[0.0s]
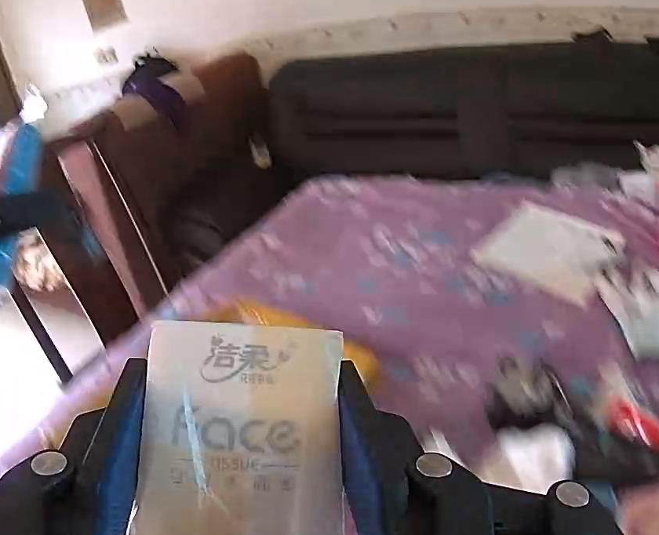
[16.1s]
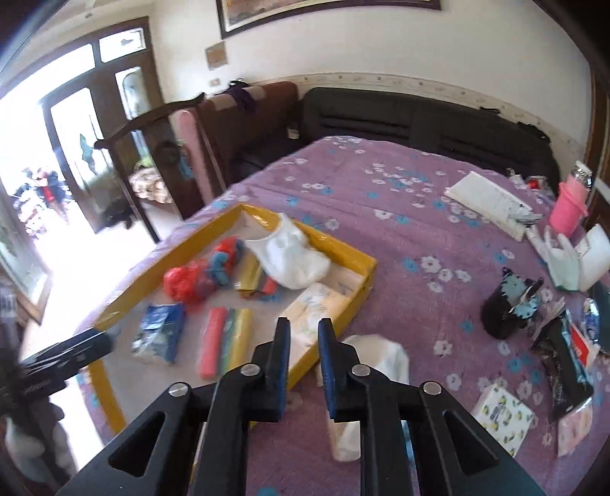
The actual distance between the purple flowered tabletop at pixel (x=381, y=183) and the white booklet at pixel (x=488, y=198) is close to 0.8 feet.
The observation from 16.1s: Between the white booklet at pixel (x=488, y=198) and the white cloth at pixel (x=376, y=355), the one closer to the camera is the white cloth.
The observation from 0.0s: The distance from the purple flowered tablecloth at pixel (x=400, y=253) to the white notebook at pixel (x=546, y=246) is 0.8 feet.
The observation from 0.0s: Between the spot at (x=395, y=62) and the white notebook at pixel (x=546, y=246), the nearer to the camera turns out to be the white notebook at pixel (x=546, y=246).
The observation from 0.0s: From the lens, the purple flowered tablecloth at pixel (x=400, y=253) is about 2.4 feet away.
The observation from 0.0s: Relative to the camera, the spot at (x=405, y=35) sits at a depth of 5.7 feet.
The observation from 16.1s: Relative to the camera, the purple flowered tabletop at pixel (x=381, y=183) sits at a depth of 1.4 feet.
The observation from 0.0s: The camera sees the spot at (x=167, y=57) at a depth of 7.4 feet.
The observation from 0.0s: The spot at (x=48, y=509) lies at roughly 0.2 feet from the camera.
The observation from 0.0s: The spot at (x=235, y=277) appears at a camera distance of 2.5 feet.
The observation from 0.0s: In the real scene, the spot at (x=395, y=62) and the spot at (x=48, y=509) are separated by 6.0 feet, point to point.
